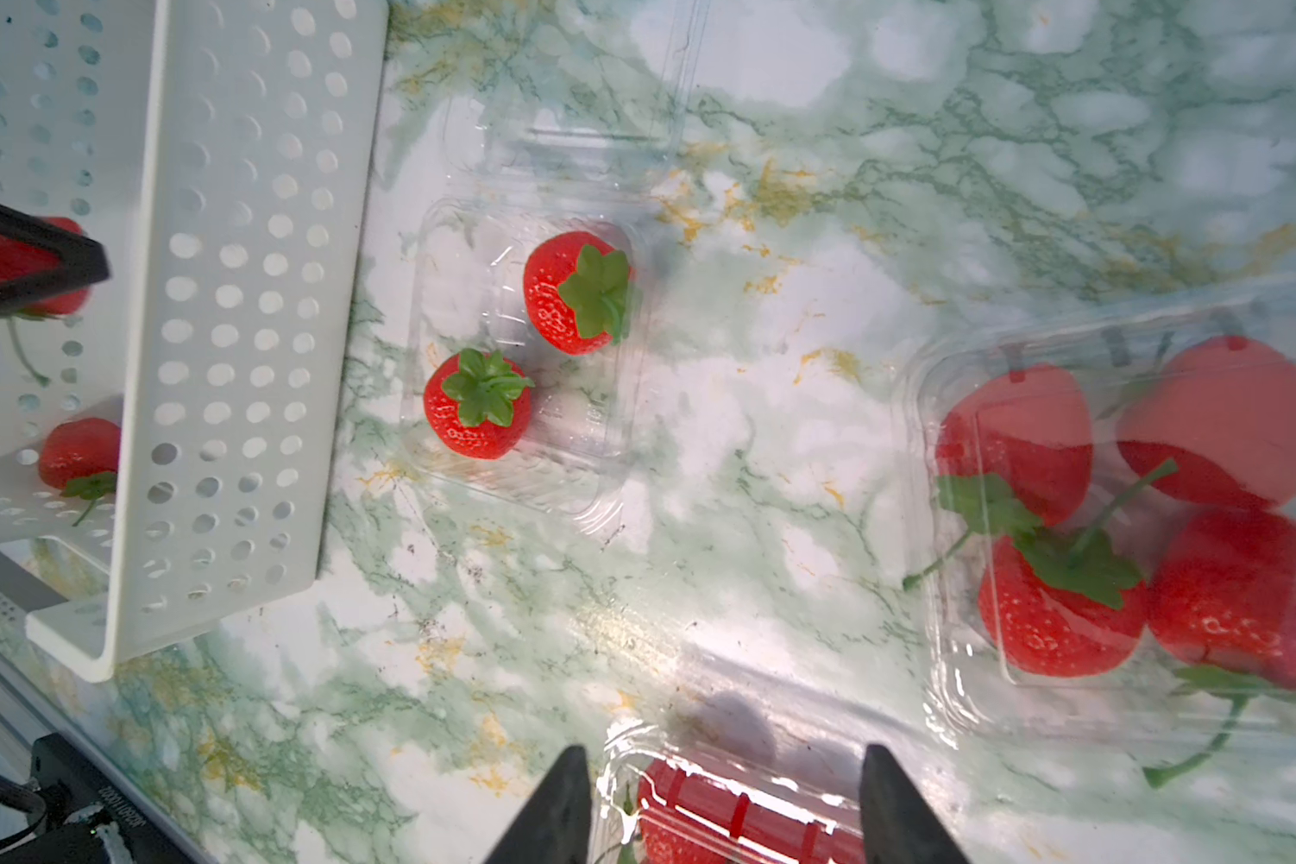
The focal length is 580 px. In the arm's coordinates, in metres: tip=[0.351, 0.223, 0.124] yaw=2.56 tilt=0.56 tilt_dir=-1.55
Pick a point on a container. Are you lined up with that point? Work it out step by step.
Container: pixel (1191, 371)
Spot straight below the gripper: (819, 600)
Offset right in the image ≈ 0.093 m
Offset up in the image ≈ 0.068 m
Image right, in the arm's axes = (cos(yaw), sin(yaw)) = (cos(2.56), sin(2.56)) = (-0.836, 0.549)
Image up, in the arm's axes = (-sin(yaw), cos(yaw)) = (-0.549, -0.836)
Move = offset right × image right + offset up × image up = 0.093 × (-0.836, 0.549) + 0.068 × (-0.549, -0.836) = (-0.115, -0.006) m
New position = tip + move = (0.351, 0.223) + (-0.115, -0.006) = (0.236, 0.217) m
Distance to move = √((-0.115)² + (-0.006)²) = 0.115 m
Lined up (within 0.02 m)? 0.115 ≥ 0.02, so no
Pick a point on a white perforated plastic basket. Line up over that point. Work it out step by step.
White perforated plastic basket: pixel (202, 130)
Spot straight below the gripper: (819, 600)
Offset right in the image ≈ -0.200 m
Offset up in the image ≈ 0.150 m
Image right, in the arm's axes = (cos(yaw), sin(yaw)) = (cos(2.56), sin(2.56)) = (-0.836, 0.549)
Image up, in the arm's axes = (-sin(yaw), cos(yaw)) = (-0.549, -0.836)
Move = offset right × image right + offset up × image up = -0.200 × (-0.836, 0.549) + 0.150 × (-0.549, -0.836) = (0.085, -0.235) m
New position = tip + move = (0.351, 0.223) + (0.085, -0.235) = (0.436, -0.012) m
Distance to move = √(0.085² + (-0.235)²) = 0.250 m
Lined up already (within 0.02 m)? 0.250 ≥ 0.02, so no
